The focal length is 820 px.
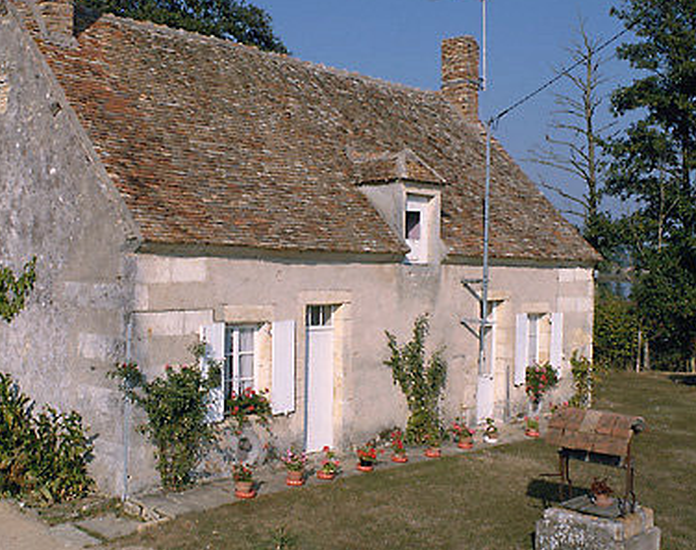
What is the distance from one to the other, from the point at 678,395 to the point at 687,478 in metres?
9.36

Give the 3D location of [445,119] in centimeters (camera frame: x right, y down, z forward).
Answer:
(238, -386, 2044)

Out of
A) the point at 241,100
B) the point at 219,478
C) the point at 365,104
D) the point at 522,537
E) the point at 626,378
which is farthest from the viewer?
the point at 626,378

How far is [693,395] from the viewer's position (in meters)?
21.9

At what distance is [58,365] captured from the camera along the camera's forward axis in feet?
37.2

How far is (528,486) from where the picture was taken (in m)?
12.3

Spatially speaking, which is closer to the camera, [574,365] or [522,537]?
[522,537]

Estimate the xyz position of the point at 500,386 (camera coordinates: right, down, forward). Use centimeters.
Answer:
(301, 220, 1680)

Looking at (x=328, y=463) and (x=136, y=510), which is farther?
(x=328, y=463)

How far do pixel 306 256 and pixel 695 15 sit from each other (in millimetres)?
22232

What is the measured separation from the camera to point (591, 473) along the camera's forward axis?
42.5ft

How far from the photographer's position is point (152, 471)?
1074 centimetres

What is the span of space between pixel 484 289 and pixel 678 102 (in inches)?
642

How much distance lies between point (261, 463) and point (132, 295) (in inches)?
137

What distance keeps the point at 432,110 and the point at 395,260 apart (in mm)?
7300

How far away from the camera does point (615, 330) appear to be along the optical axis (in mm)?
26938

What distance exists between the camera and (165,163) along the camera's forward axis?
1175 centimetres

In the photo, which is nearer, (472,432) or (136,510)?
(136,510)

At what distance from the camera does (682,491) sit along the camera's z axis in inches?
485

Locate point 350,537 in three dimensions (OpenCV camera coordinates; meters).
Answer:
(0.01, 3.04, 9.68)

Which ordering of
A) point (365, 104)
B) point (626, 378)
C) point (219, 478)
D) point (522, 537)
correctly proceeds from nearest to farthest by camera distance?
point (522, 537)
point (219, 478)
point (365, 104)
point (626, 378)

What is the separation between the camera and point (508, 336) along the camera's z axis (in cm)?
1688

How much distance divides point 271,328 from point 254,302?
1.74 feet
